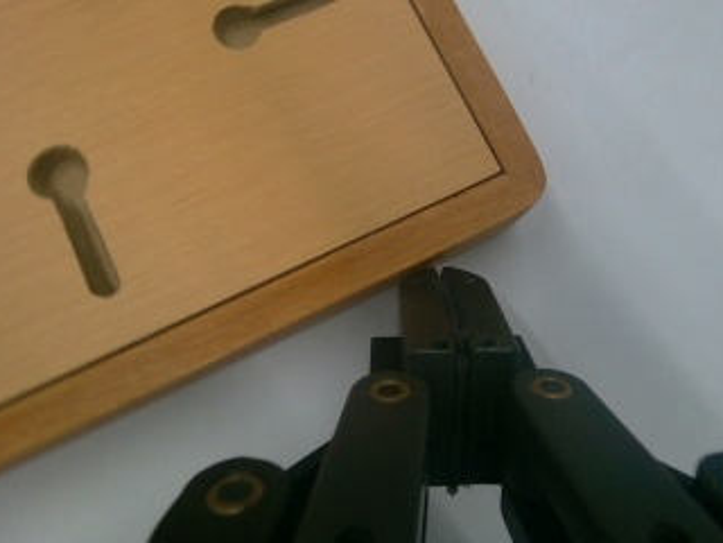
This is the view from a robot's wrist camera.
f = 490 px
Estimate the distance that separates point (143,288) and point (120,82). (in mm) 47 mm
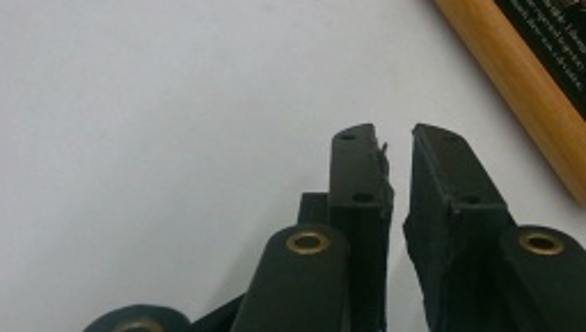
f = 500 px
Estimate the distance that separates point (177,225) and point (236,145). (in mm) 28 mm
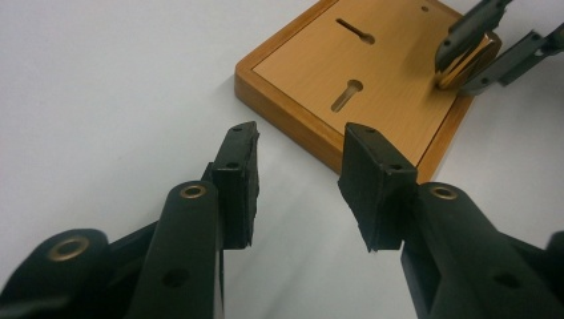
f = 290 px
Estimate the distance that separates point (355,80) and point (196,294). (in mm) 166 mm
